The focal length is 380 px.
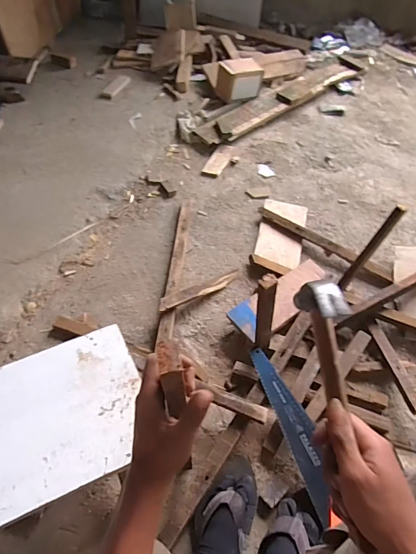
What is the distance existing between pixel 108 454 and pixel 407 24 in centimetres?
227.7

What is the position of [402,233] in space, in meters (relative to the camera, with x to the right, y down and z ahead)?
(0.590, -0.133, 1.158)

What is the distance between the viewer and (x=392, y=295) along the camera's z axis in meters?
0.952

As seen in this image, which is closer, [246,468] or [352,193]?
[246,468]

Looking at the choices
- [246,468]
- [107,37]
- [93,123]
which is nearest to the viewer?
[246,468]

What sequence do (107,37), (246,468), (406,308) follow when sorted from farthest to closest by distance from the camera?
(107,37)
(406,308)
(246,468)

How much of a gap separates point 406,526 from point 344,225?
0.985 metres

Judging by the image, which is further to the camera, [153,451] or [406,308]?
[406,308]

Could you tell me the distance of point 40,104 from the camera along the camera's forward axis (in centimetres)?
151.8

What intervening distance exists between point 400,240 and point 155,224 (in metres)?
0.734

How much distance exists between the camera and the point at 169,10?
179.2 centimetres

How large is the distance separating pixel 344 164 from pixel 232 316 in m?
0.780

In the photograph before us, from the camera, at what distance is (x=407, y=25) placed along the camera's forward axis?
1863 millimetres

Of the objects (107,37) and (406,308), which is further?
(107,37)

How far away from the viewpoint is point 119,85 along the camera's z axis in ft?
5.256

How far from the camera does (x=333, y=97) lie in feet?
5.265

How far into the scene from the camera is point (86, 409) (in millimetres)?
566

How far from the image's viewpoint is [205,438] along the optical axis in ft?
2.621

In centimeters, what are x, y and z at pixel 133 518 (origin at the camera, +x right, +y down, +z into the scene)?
(-6.9, 22.5, 35.6)

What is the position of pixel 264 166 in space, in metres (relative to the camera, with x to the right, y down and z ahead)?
(0.199, -0.389, 1.345)

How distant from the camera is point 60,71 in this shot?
1668 mm

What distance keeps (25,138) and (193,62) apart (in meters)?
0.774

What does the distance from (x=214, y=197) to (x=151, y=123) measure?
1.455 feet
